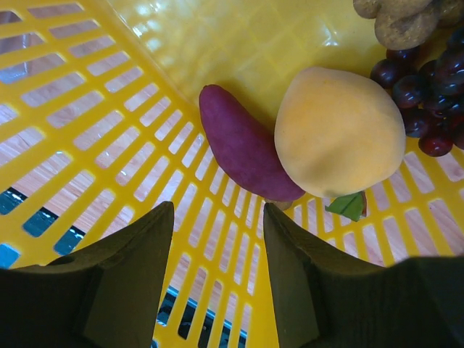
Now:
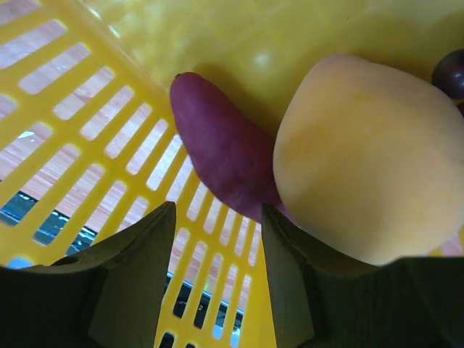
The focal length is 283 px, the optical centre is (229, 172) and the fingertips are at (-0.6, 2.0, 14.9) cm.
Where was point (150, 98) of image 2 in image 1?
[182, 106]
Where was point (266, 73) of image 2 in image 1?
[265, 86]
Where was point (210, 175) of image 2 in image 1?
[228, 156]
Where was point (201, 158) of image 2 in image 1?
[221, 143]
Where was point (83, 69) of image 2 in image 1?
[137, 85]
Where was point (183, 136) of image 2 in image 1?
[207, 129]
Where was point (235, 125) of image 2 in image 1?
[246, 119]
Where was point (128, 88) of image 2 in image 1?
[167, 98]
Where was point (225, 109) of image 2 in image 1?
[239, 108]
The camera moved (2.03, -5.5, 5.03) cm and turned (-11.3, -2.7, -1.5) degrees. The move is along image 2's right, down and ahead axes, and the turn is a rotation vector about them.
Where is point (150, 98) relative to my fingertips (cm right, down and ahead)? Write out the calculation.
Match in image 1: (182, 106)
Lens distortion: small
With the camera's turn undone = (182, 106) rotated by (11.3, 2.7, 1.5) degrees = (195, 43)
Parallax in y = 43 - 98 = -55 px
Pixels from centre = 43 - 172 = -129 px
Depth = (focal length * move down - pixels from centre * move ahead) / parallax = (283 * (-5.5) - (-129) * 5.03) / (-55) = (-1556.5 - (-648.87)) / (-55) = -907.63 / (-55) = 16.5 cm
Right of the camera = (x - centre x) * depth / focal length = (150 - 229) * 16.5 / 283 = -4.6 cm
Down from the camera = (y - centre y) * depth / focal length = (98 - 172) * 16.5 / 283 = -4.3 cm
From the fingertips = (right, down, depth) - fingertips = (-4.6, -4.3, 16.5) - (-0.6, 2.0, 14.9) = (-4.0, -6.3, 1.6) cm
Would the fingertips close on that exact spot? no
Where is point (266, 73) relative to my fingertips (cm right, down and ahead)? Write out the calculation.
Match in image 1: (265, 86)
Lens distortion: small
With the camera's turn undone = (265, 86) rotated by (11.3, 2.7, 1.5) degrees = (286, 21)
Parallax in y = 21 - 73 = -52 px
Pixels from centre = 21 - 172 = -151 px
Depth = (focal length * move down - pixels from centre * move ahead) / parallax = (283 * (-5.5) - (-151) * 5.03) / (-52) = (-1556.5 - (-759.53)) / (-52) = -796.97 / (-52) = 15.3 cm
Right of the camera = (x - centre x) * depth / focal length = (266 - 229) * 15.3 / 283 = 2.0 cm
Down from the camera = (y - centre y) * depth / focal length = (73 - 172) * 15.3 / 283 = -5.4 cm
From the fingertips = (right, down, depth) - fingertips = (2.0, -5.4, 15.3) - (-0.6, 2.0, 14.9) = (2.6, -7.4, 0.4) cm
Would the fingertips close on that exact spot? no
